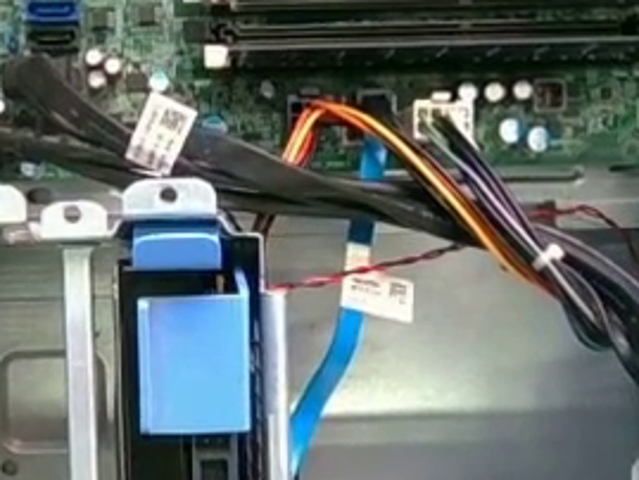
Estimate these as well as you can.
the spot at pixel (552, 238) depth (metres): 0.28
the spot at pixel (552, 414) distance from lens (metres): 0.35
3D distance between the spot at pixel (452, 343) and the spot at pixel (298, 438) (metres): 0.09
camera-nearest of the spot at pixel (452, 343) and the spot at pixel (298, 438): spot at pixel (298, 438)
